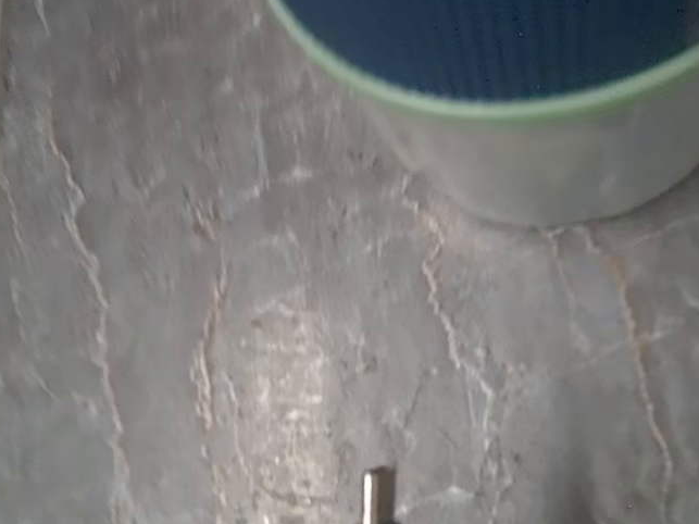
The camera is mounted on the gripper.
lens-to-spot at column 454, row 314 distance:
15.3 cm.
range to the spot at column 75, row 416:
17.7 cm.
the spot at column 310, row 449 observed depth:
15.5 cm.
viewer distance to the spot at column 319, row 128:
17.6 cm.
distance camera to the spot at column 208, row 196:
18.1 cm.
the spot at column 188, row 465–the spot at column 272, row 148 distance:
7.2 cm.
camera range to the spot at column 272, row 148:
17.9 cm.
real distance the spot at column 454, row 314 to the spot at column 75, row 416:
9.4 cm.
